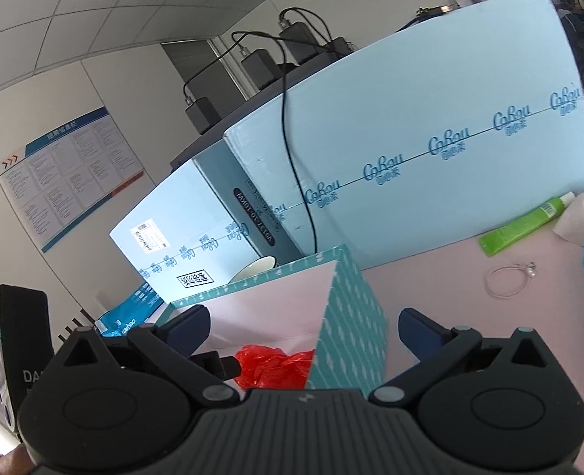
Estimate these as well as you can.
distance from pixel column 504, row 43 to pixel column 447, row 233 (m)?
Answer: Close to 0.25 m.
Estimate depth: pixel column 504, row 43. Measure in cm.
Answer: Estimated at 19 cm.
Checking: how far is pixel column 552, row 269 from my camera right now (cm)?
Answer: I'd say 22 cm.
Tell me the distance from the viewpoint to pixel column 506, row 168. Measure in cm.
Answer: It's roughly 27 cm from the lens.
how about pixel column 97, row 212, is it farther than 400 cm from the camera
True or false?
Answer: False
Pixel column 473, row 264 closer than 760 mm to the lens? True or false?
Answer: True
